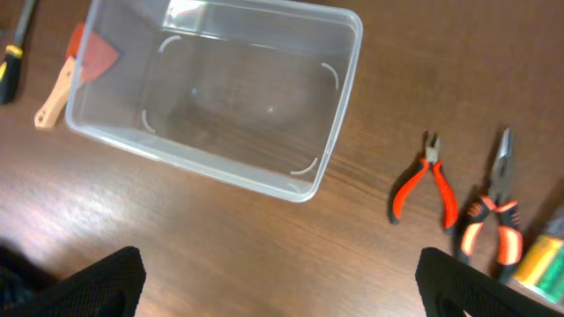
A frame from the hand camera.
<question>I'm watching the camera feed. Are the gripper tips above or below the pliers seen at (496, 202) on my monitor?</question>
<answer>Below.</answer>
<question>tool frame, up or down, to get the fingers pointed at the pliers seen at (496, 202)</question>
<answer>Down.</answer>
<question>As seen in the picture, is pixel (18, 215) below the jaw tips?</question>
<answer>No.</answer>
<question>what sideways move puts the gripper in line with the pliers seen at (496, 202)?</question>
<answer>23.1 centimeters right.</answer>
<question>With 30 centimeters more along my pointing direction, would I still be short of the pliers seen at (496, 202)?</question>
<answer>No.</answer>
